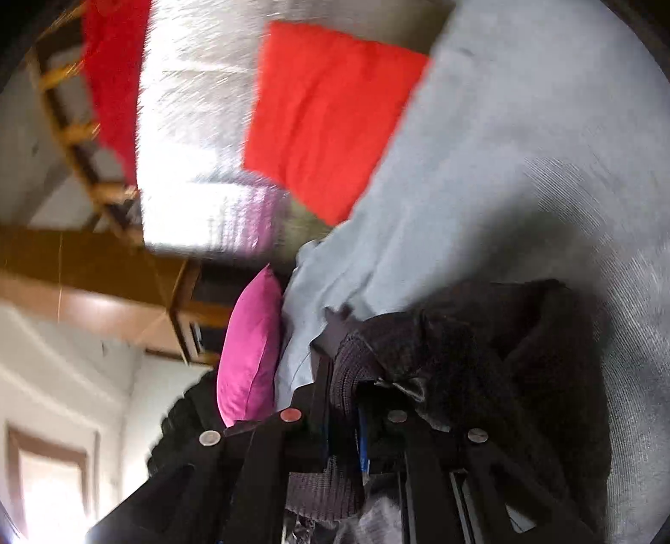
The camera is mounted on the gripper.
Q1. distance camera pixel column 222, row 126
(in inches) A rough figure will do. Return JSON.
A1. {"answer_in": 21}

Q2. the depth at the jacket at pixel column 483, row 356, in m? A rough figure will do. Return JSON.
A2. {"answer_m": 0.10}

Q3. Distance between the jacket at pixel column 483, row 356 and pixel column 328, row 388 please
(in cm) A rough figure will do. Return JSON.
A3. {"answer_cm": 7}

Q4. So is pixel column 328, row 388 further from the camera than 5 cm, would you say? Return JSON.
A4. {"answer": true}

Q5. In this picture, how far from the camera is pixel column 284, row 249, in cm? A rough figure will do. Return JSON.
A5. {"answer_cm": 89}

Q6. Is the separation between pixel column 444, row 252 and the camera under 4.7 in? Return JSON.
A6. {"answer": false}

